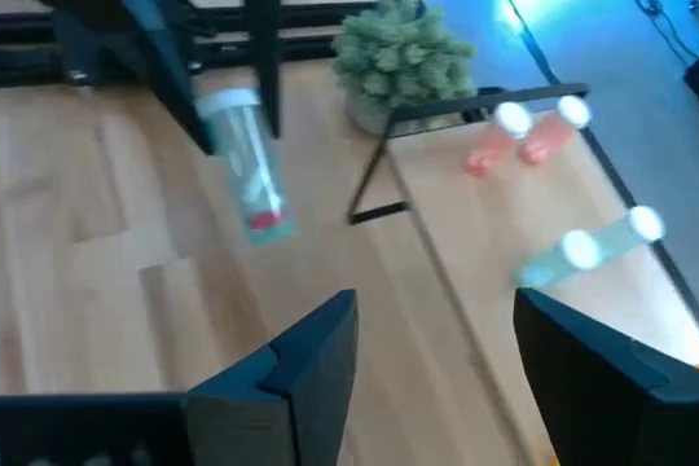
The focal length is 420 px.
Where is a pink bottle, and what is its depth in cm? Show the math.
Pixel: (566, 121)
Edges: (523, 161), (583, 101)
Apparent size = √((583 - 523)² + (161 - 101)²) = 85 px
True size ≈ 6.6 cm
Distance from the camera = focal length · true size / apparent size = 420 · 6.6 / 85 = 32.6 cm
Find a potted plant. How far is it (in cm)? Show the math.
Pixel: (401, 60)
Edges: (341, 83), (451, 37)
Apparent size = √((451 - 341)² + (83 - 37)²) = 119 px
True size ≈ 12.2 cm
Distance from the camera = focal length · true size / apparent size = 420 · 12.2 / 119 = 43.1 cm
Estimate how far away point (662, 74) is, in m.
2.381
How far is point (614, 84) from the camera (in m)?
2.204
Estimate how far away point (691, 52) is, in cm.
250.8
